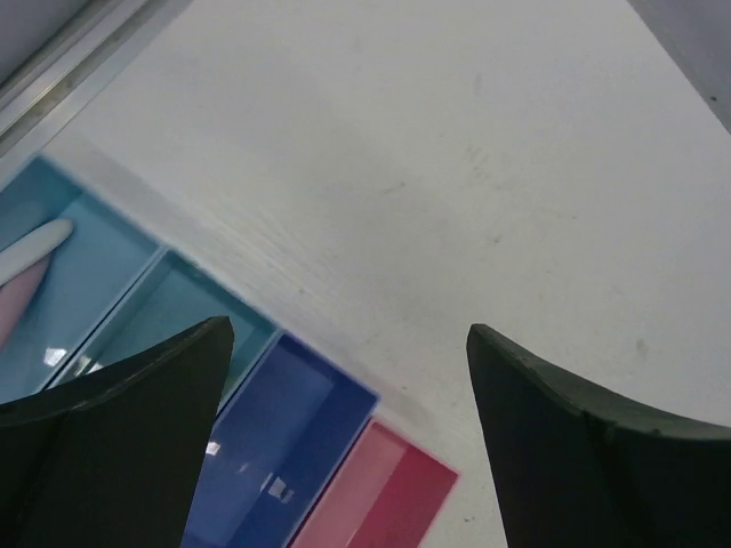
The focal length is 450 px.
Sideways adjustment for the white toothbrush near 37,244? Left 181 millimeters
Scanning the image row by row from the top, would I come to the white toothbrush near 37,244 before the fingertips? Yes
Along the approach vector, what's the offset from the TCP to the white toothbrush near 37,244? 90 millimeters
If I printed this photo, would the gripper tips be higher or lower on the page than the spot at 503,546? Higher
